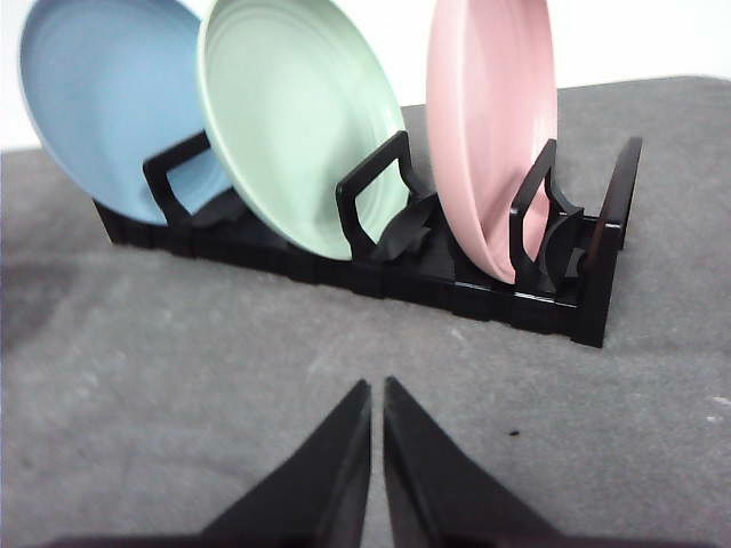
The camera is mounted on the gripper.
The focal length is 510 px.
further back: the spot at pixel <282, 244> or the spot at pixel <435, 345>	spot at pixel <282, 244>
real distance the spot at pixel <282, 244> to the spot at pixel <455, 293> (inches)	5.5
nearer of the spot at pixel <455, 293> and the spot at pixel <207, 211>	spot at pixel <455, 293>
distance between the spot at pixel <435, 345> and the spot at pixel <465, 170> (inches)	4.6
